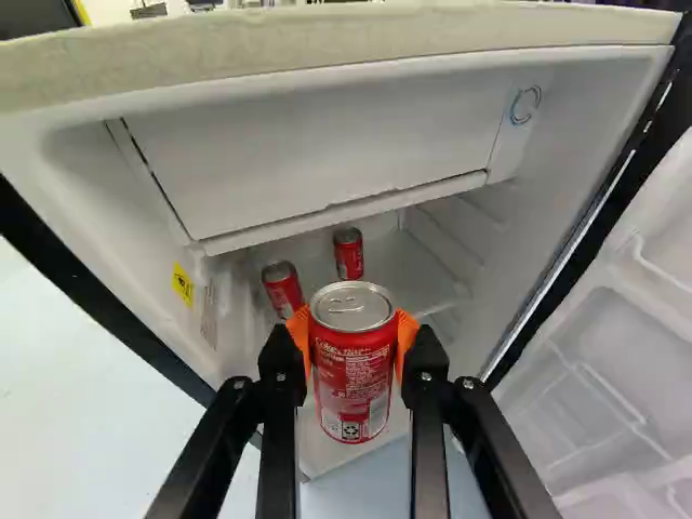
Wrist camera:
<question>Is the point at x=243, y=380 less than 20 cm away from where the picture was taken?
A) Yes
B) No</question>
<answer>A</answer>
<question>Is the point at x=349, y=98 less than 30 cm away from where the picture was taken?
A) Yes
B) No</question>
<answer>A</answer>
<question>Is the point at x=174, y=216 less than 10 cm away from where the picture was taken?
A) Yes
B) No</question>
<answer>B</answer>
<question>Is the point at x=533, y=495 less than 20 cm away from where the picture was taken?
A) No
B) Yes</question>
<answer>B</answer>
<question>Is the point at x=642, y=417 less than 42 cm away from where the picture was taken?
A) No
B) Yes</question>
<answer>B</answer>
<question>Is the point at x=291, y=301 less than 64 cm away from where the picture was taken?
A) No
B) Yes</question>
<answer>B</answer>
